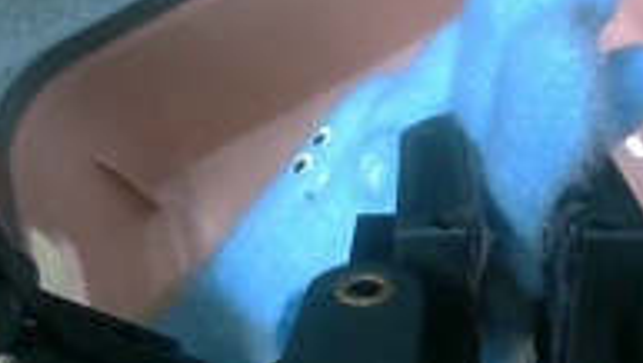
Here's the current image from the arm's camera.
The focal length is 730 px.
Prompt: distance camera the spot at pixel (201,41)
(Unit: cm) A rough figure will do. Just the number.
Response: 28

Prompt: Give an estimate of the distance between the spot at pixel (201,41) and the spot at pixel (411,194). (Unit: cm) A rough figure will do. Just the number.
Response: 22

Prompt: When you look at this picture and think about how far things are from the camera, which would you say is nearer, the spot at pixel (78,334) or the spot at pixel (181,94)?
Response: spot at pixel (78,334)

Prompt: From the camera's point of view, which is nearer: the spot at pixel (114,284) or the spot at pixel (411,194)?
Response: spot at pixel (411,194)

